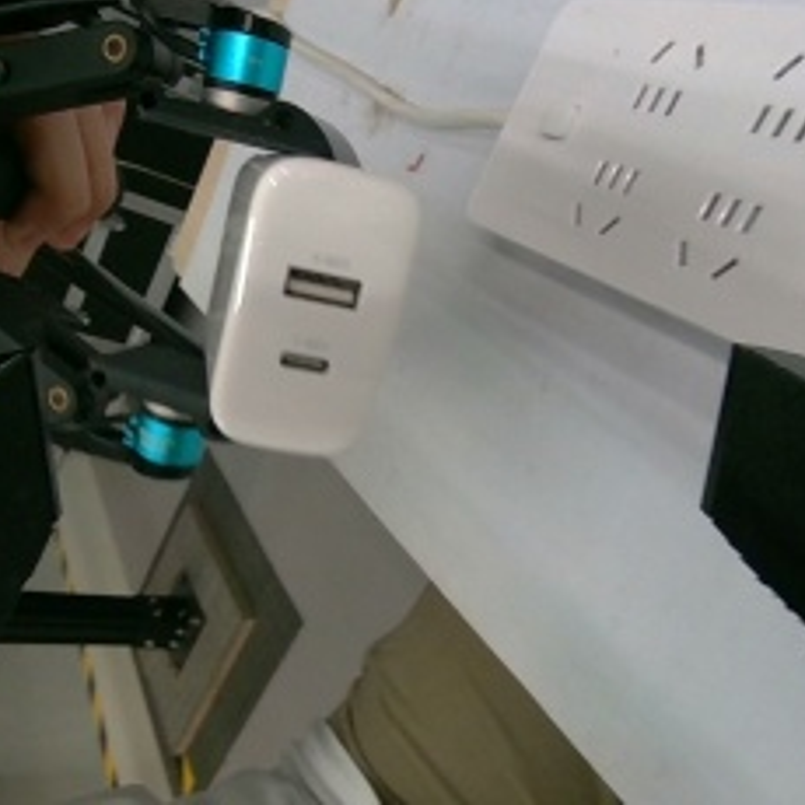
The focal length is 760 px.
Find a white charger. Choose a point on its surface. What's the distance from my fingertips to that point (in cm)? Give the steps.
Where the fingertips would meet: at (362, 443), depth ≈ 11.2 cm
White charger: at (323, 218), depth ≈ 12.3 cm
Forward = object depth - fingertip depth = 12.3 - 11.2 = 1.1 cm
Right of the fingertips ≈ -0.5 cm
Down from the fingertips ≈ -3.6 cm
Distance = √(forward² + right² + down²) = √(1.1² + (-0.5)² + (-3.6)²) = 3.8 cm
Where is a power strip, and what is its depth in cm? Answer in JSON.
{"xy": [771, 166], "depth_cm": 19.5}
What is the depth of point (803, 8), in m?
0.197
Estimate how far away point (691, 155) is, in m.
0.215
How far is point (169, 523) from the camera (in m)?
1.885
